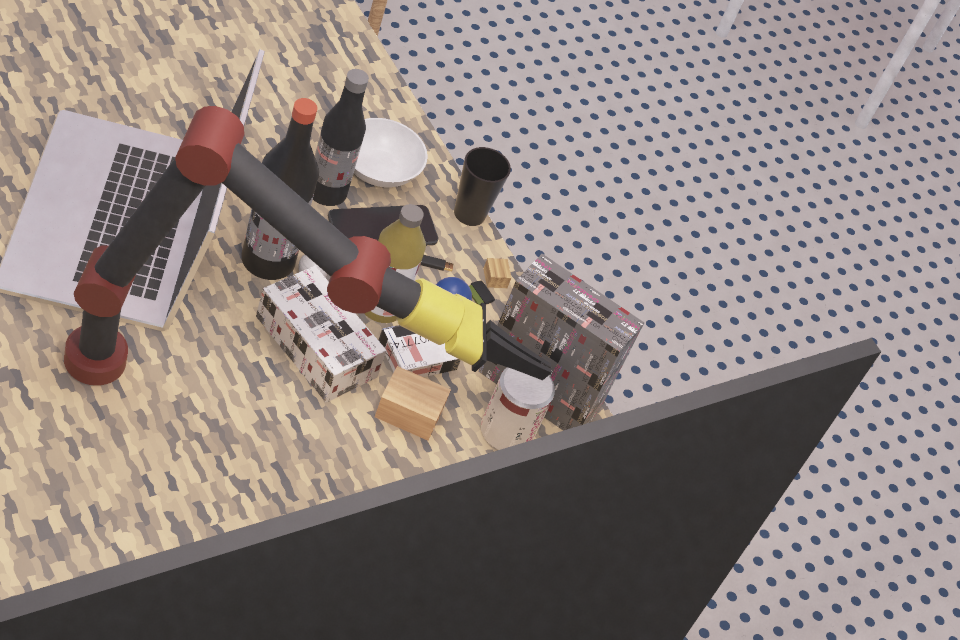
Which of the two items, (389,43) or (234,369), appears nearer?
(234,369)

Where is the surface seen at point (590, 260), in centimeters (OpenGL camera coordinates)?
(21.9, 11.8, -353.4)

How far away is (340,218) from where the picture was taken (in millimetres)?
2549

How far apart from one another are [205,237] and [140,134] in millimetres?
406

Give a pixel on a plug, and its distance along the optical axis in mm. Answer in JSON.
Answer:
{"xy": [436, 263], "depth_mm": 2541}

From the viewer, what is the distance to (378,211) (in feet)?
8.452

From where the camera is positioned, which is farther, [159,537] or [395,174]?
[395,174]

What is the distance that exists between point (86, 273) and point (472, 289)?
601 mm

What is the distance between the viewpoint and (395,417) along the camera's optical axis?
7.685 ft

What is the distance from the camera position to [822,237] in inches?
147.34

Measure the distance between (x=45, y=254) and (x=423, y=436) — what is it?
559 millimetres

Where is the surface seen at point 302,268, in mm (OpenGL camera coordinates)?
(-244, 71, -2448)

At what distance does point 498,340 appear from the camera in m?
2.094

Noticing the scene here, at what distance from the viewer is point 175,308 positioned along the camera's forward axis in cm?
231.6

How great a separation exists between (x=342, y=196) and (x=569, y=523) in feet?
2.651

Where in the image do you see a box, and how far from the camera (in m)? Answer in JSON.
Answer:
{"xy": [320, 334], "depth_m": 2.340}

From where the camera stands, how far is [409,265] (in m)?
2.370

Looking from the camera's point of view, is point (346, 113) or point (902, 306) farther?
point (902, 306)

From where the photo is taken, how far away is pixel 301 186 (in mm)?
2320
